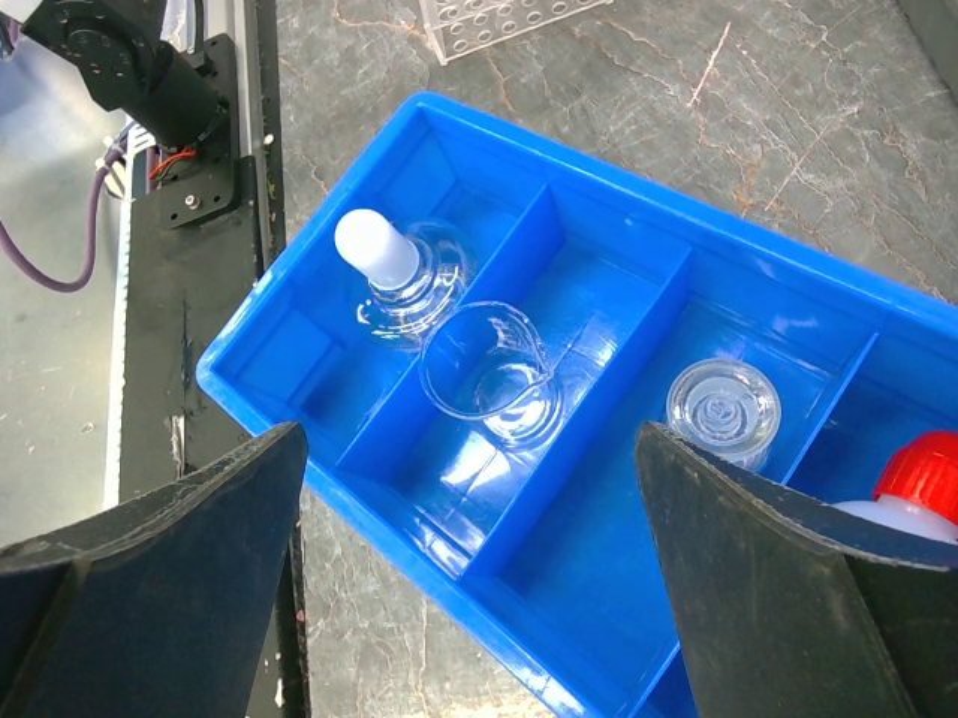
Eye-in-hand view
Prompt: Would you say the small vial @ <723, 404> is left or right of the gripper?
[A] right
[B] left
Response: [A]

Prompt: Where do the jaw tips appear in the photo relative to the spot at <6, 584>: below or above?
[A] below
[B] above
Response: [B]

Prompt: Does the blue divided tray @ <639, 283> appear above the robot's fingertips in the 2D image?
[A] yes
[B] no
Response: [A]

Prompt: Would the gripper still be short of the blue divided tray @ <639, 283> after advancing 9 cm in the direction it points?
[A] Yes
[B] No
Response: [A]

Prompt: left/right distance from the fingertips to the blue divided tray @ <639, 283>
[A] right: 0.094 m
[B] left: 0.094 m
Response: [A]

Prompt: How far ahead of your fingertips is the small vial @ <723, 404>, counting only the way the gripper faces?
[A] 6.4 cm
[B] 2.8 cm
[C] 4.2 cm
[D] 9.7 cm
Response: [C]

